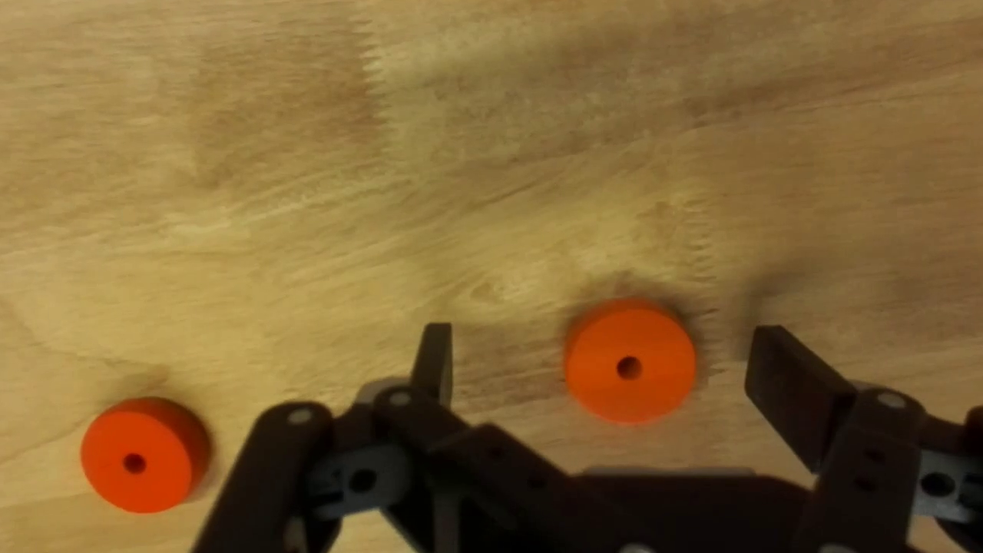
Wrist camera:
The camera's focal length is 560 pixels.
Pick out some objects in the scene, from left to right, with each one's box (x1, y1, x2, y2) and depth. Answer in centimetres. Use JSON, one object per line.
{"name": "orange wooden disc", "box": [81, 398, 210, 513], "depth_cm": 17.9}
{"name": "orange wooden disc", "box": [564, 299, 696, 424], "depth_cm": 16.7}

